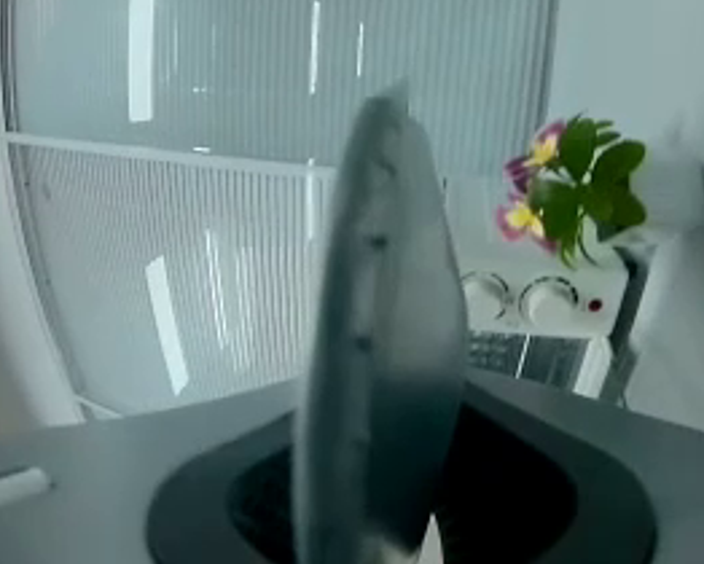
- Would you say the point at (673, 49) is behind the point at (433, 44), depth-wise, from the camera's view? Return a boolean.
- false
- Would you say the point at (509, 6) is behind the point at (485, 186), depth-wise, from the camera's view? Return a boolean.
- true
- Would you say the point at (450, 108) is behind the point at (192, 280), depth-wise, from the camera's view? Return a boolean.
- false
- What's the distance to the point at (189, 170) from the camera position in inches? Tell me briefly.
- I'd estimate 38.4 inches.
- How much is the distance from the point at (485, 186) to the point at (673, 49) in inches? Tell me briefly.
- That's roughly 10.9 inches.
